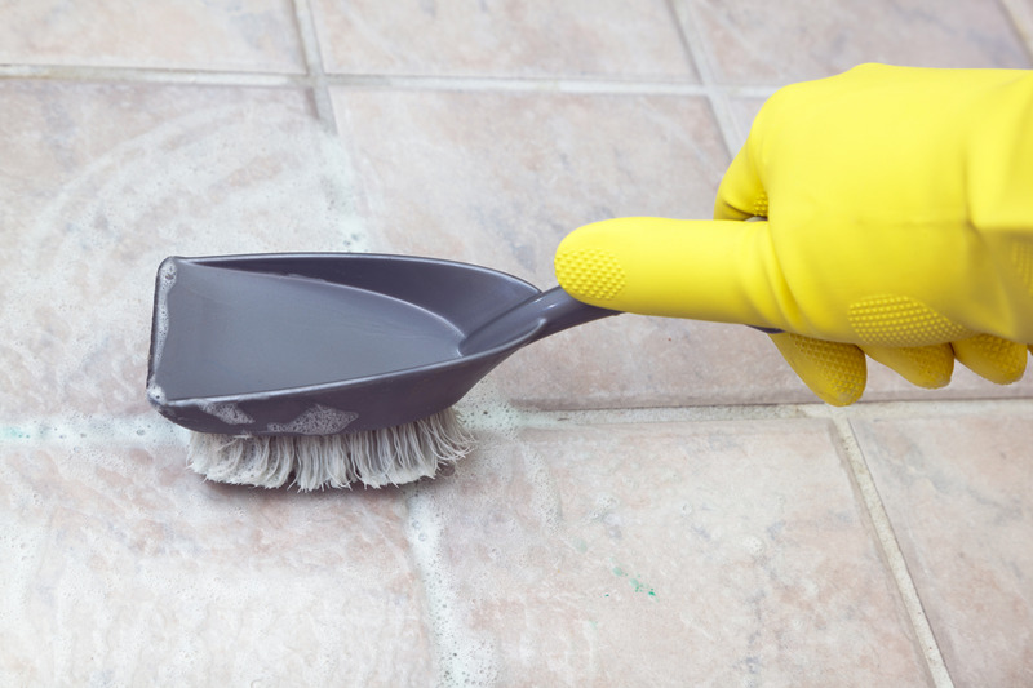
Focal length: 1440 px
Need depth of the glove thumb from the camera. Give it in centimeters. Format: JSON
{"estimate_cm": 49.0}
How far does the brush handle lie from the point of view of this shot? Give it in centimeters. Format: JSON
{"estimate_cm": 54.0}
From where this photo was taken, how far away is the beige floor tile at (665, 560)? Give it in centimeters. Format: JSON
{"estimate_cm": 57.9}
